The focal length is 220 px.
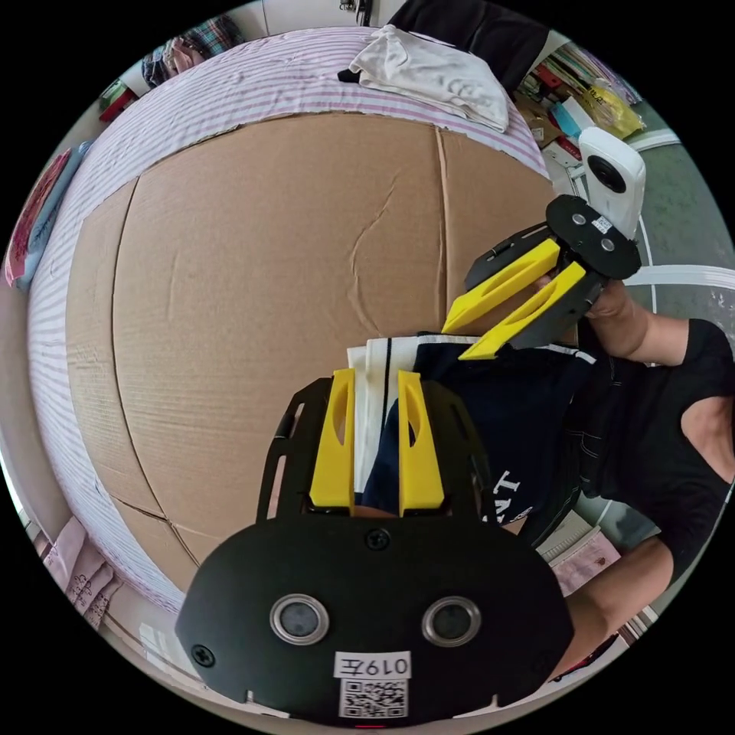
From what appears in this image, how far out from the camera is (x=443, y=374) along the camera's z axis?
0.27m

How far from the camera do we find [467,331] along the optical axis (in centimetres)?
29.0

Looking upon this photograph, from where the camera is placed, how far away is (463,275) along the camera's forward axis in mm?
224

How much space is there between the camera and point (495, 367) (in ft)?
0.89

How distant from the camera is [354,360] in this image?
23.3cm
